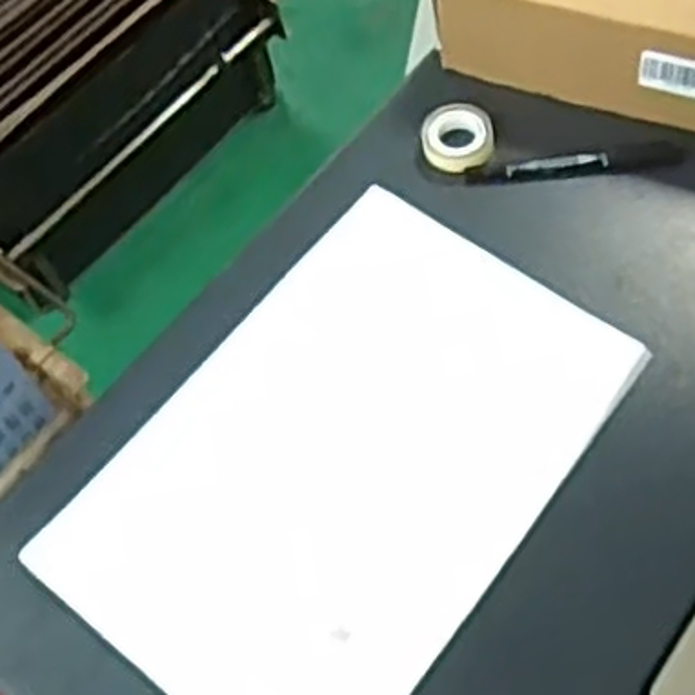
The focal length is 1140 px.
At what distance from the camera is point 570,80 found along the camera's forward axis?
0.71 metres

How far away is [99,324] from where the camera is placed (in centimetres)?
169.2

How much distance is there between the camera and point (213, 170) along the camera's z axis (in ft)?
5.81

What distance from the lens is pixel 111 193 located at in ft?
5.41

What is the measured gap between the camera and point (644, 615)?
1.836 feet

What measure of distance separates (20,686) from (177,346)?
19.5 centimetres

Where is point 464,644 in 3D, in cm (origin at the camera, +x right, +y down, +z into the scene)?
(5.8, 14.3, 56.9)

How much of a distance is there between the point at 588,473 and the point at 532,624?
0.273 feet

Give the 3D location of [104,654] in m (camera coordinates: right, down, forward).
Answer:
(-0.120, 0.152, 0.609)

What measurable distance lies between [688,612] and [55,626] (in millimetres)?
320

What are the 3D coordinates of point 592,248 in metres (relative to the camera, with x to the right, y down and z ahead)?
(0.148, -0.060, 0.676)

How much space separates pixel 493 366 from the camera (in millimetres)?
1123

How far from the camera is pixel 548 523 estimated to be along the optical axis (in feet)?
1.93

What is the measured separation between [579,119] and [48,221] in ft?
3.35

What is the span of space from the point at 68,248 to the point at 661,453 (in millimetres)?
1184

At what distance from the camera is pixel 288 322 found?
1.10 m

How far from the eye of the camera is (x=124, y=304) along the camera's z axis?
1714 millimetres
